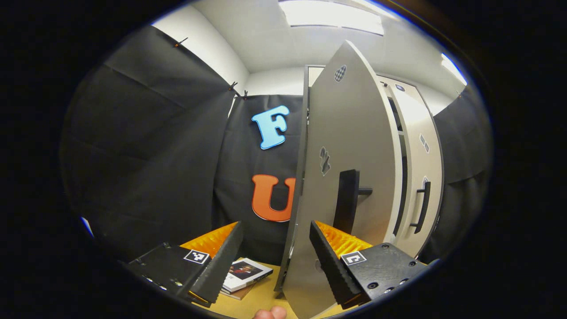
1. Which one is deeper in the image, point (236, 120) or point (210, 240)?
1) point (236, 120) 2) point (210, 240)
1
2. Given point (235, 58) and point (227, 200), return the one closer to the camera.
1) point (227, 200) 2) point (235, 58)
1
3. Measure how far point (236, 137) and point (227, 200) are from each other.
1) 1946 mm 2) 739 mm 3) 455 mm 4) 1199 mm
3
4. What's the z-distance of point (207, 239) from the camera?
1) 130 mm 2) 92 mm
2
